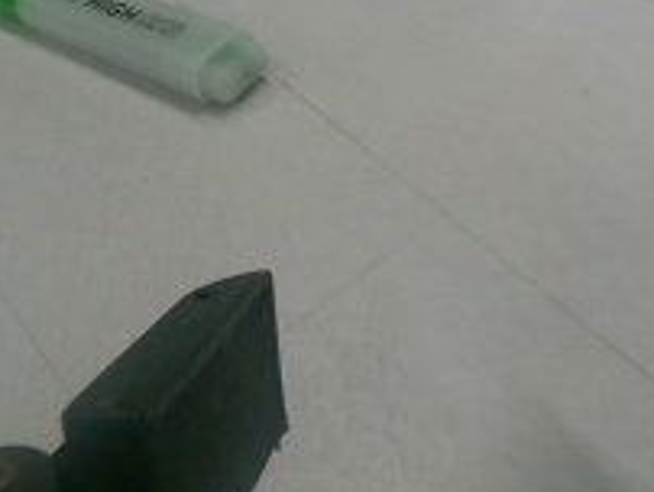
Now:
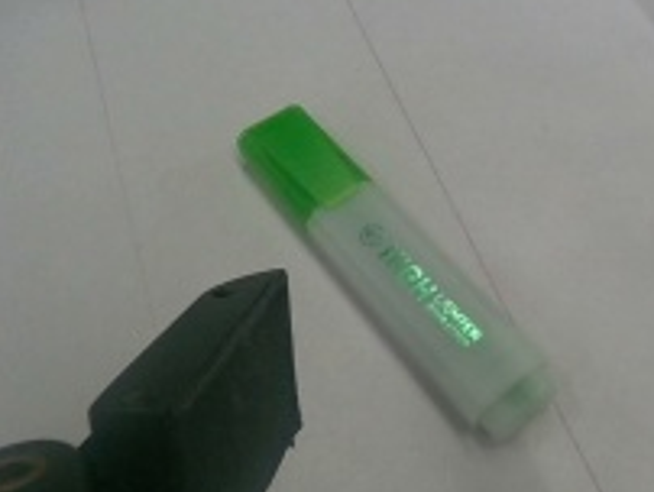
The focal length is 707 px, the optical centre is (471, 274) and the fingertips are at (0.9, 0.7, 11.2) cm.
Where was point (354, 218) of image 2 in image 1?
out of view
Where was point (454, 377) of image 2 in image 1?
[171, 62]
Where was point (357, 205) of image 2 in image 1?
out of view
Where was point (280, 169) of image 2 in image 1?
out of view
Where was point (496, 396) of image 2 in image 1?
[206, 58]
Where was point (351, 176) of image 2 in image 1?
out of view
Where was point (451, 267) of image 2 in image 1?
out of view
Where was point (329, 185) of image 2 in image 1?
out of view
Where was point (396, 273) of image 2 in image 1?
[102, 10]
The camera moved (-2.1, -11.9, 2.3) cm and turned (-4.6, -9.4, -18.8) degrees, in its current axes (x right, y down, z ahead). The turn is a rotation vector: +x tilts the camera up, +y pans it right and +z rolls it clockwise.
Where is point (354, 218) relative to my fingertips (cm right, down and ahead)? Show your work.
Same point in image 1: out of view, so can't triangulate
Estimated depth ~ 19.5 cm
Right of the camera = (x - centre x) * depth / focal length = (354 - 471) * 19.5 / 707 = -3.2 cm
Down from the camera = (y - centre y) * depth / focal length = (218 - 274) * 19.5 / 707 = -1.5 cm
From the fingertips = (right, down, depth) - fingertips = (-3.2, -1.5, 19.5) - (0.9, 0.7, 11.2) = (-4.1, -2.2, 8.3) cm
Between the fingers? no
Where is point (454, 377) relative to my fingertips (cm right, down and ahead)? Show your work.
Same point in image 1: (171, 62)
Lens distortion: small
With the camera's turn undone = (171, 62) rotated by (4.6, 9.4, 18.8) degrees = (381, -56)
Parallax in y = -56 - 377 = -433 px
Pixels from centre = -56 - 274 = -330 px
Depth = (focal length * move down - pixels from centre * move ahead) / parallax = (707 * (-11.9) - (-330) * 2.3) / (-433) = (-8413.3 - (-759)) / (-433) = -7654.3 / (-433) = 17.7 cm
Right of the camera = (x - centre x) * depth / focal length = (454 - 471) * 17.7 / 707 = -0.4 cm
Down from the camera = (y - centre y) * depth / focal length = (377 - 274) * 17.7 / 707 = 2.6 cm
From the fingertips = (right, down, depth) - fingertips = (-0.4, 2.6, 17.7) - (0.9, 0.7, 11.2) = (-1.3, 1.9, 6.5) cm
Between the fingers? no
